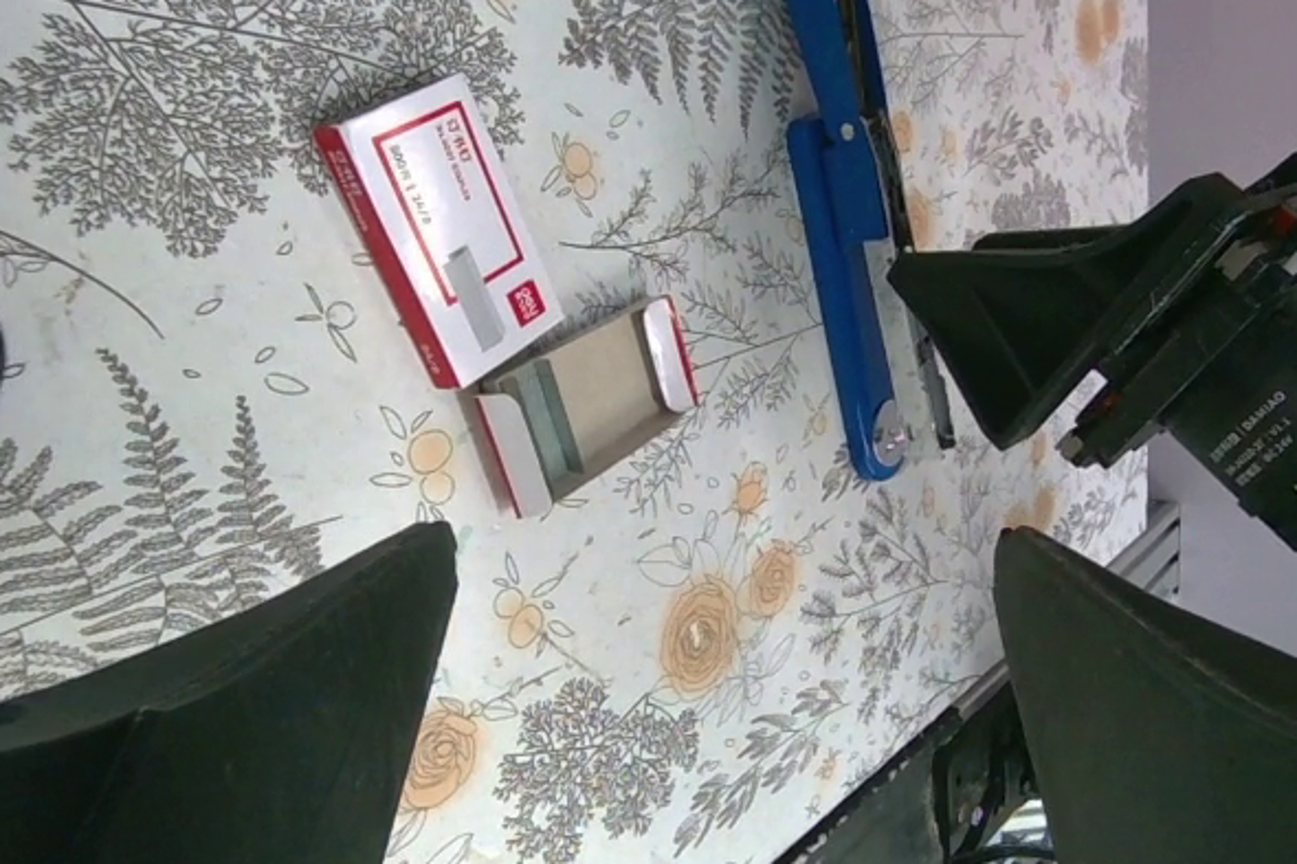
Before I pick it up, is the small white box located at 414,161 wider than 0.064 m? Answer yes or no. no
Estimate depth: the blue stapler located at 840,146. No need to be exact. Its depth is about 34 cm.
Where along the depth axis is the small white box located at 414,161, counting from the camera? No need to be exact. Roughly 22 cm from the viewpoint.
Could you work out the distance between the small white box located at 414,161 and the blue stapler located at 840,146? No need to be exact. Close to 17 cm.
